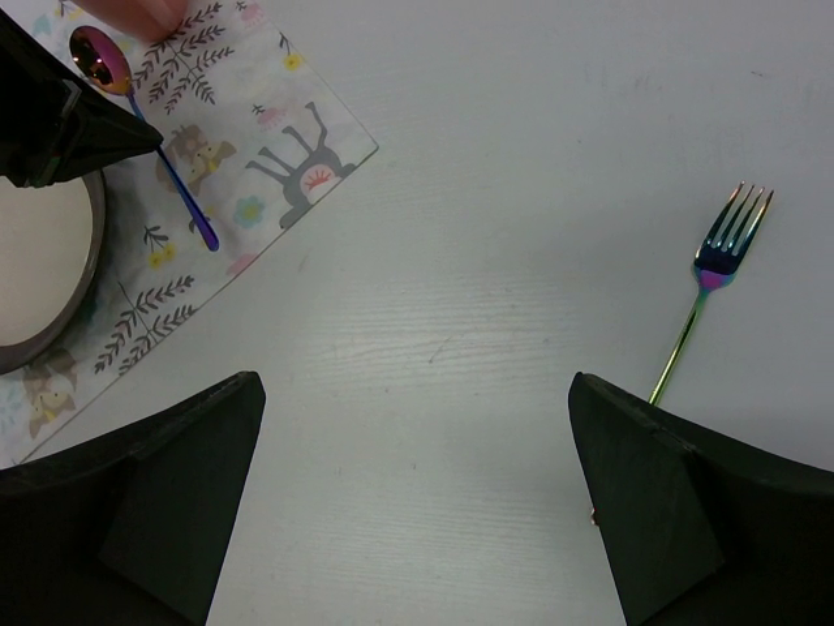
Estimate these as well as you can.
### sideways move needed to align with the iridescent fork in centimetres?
Right 17.6 centimeters.

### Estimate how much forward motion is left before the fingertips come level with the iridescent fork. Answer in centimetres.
About 13.5 centimeters.

